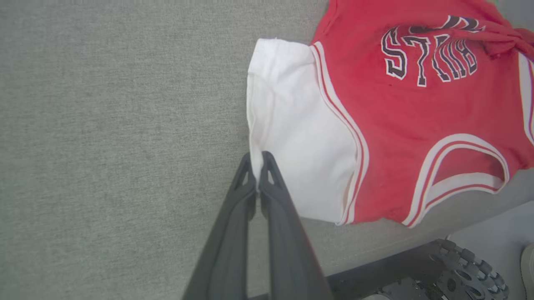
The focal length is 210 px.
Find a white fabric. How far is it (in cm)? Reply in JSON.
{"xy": [299, 130], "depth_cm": 17.0}
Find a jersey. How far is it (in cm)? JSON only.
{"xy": [423, 61], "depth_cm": 22.1}
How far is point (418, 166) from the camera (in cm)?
19.9
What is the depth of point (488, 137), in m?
0.226
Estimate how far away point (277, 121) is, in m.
0.163
